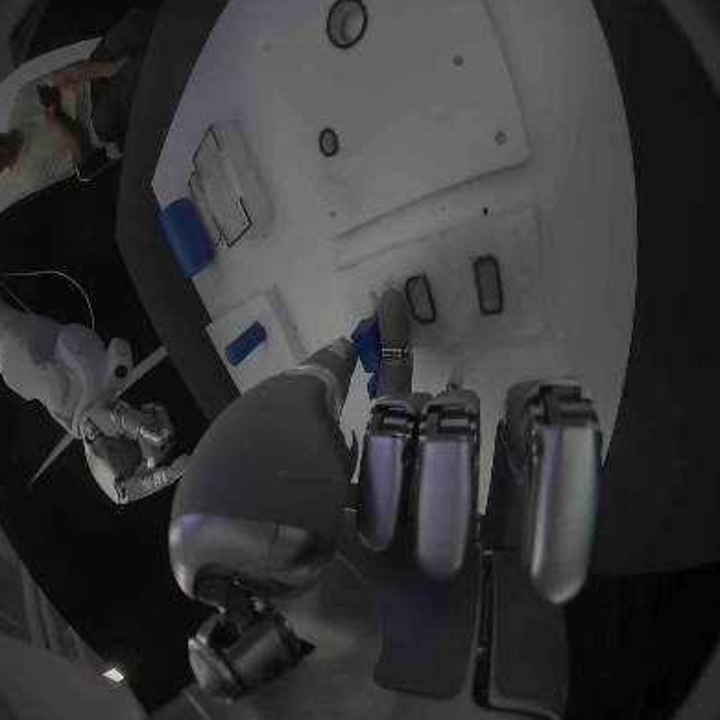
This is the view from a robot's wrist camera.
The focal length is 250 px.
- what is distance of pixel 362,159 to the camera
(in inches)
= 4.3
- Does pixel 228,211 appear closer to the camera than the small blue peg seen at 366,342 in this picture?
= No.
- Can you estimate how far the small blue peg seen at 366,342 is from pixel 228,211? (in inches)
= 5.0
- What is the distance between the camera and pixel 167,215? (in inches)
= 7.0
